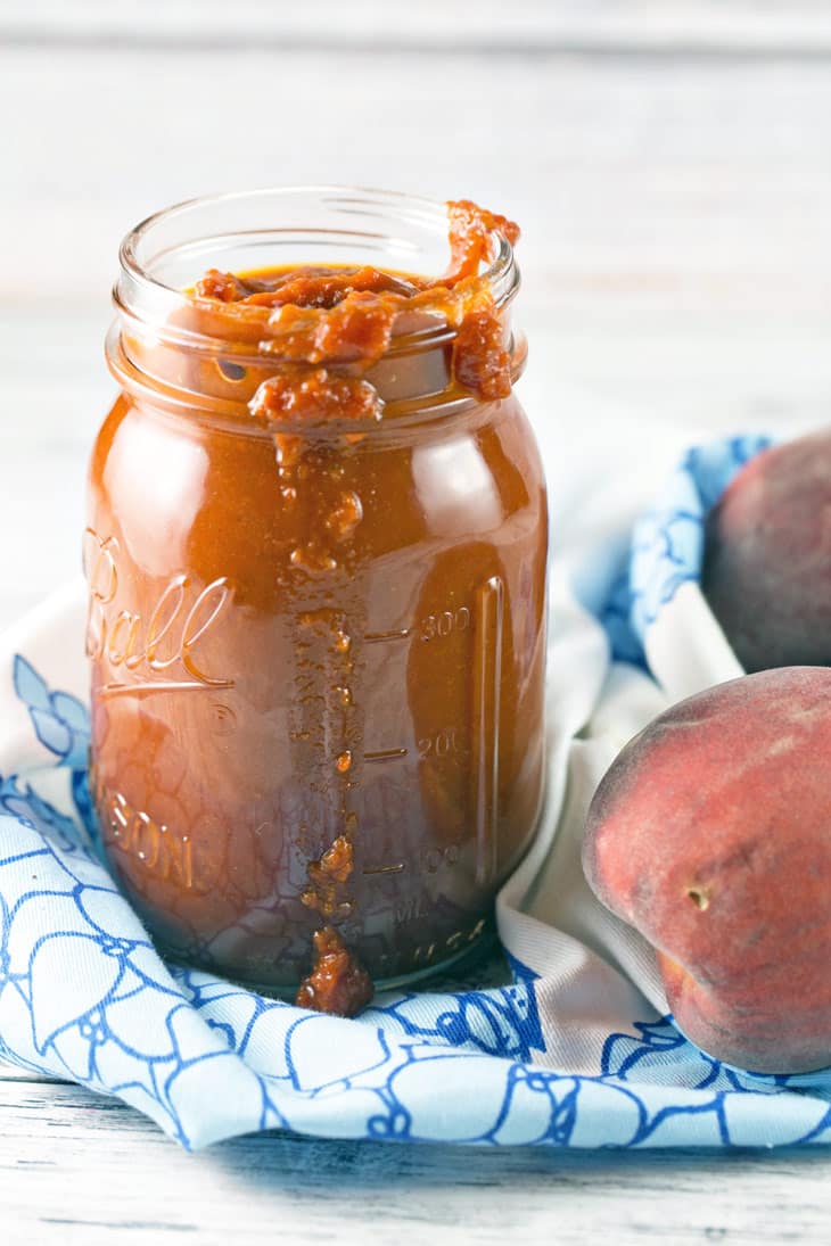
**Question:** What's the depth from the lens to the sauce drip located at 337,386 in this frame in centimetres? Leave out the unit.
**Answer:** 40.0

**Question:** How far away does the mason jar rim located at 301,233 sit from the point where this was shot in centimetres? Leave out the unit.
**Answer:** 46.5

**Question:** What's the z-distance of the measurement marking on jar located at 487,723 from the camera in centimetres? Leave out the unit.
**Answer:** 43.3

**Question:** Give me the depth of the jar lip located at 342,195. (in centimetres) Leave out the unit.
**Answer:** 45.9

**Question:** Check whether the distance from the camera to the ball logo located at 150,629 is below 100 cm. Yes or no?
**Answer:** Yes

